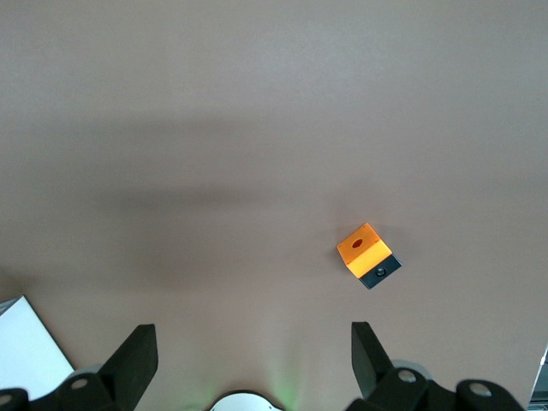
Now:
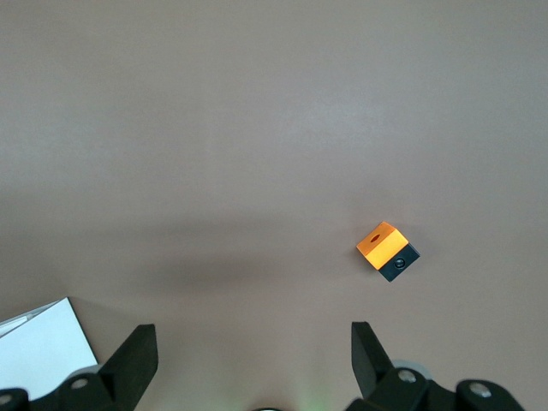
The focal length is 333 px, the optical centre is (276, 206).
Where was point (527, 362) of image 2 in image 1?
[483, 347]
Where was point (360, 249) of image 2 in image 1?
[341, 253]
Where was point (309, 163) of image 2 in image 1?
[292, 161]
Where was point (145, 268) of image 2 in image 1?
[110, 266]
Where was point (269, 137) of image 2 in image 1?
[248, 130]
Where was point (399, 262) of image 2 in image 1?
[380, 271]
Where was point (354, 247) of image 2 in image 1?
[335, 248]
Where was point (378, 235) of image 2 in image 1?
[360, 241]
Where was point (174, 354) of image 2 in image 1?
hidden
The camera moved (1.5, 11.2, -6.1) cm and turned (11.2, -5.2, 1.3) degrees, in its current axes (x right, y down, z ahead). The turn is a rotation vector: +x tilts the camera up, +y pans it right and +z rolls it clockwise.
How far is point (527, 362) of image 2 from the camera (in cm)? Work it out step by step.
In image 1: (483, 347)
Lens distortion: small
Without the rotation = (483, 347) rotated by (-11.2, 5.2, -1.3) degrees = (560, 439)
Parallax in y = 439 - 362 = 77 px
Pixels from centre = 439 - 206 = 233 px
Depth = (focal length × move down - pixels from centre × move ahead) / parallax = (333 × 11.2 - 233 × (-6.1)) / 77 = (3729.6 - (-1421.3)) / 77 = 5150.9 / 77 = 66.9 cm
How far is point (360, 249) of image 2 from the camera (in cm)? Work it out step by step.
In image 1: (341, 253)
Lens distortion: small
Without the rotation = (341, 253) rotated by (-11.2, 5.2, -1.3) degrees = (379, 322)
Parallax in y = 322 - 249 = 73 px
Pixels from centre = 322 - 206 = 116 px
Depth = (focal length × move down - pixels from centre × move ahead) / parallax = (333 × 11.2 - 116 × (-6.1)) / 73 = (3729.6 - (-707.6)) / 73 = 4437.2 / 73 = 60.8 cm
